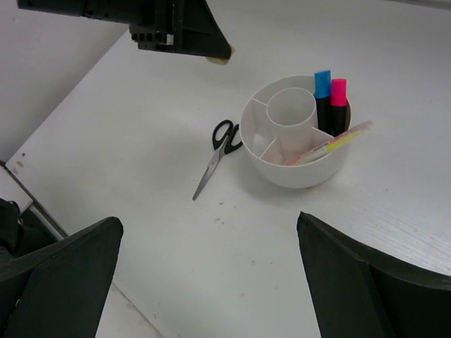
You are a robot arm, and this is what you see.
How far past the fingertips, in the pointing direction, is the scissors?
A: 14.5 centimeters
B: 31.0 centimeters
B
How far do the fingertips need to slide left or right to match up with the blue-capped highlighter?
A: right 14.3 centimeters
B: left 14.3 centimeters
A
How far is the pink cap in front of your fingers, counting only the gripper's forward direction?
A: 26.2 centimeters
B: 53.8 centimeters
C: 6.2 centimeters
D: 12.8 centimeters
A
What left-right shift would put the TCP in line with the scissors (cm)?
right 1.5 centimeters
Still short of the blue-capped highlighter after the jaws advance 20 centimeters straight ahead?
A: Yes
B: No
A
